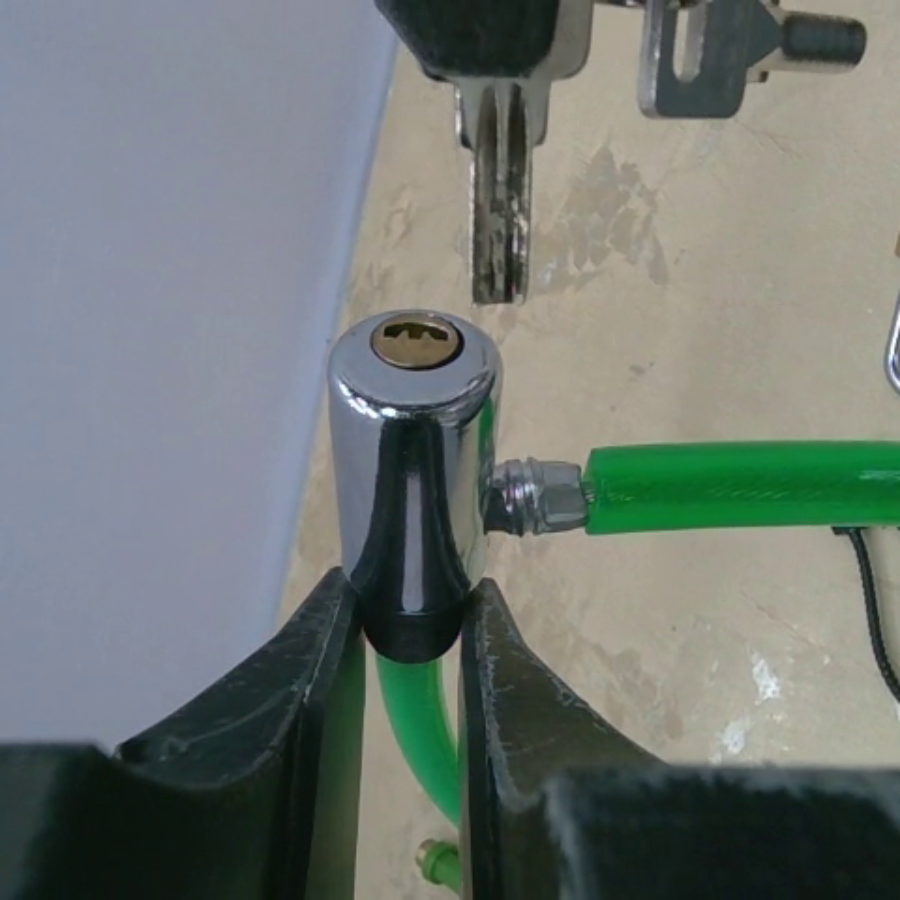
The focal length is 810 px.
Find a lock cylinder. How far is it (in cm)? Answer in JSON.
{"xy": [415, 364], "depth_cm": 9.4}
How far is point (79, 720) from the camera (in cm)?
68.3
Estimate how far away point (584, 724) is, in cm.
8.1
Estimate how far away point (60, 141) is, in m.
0.593
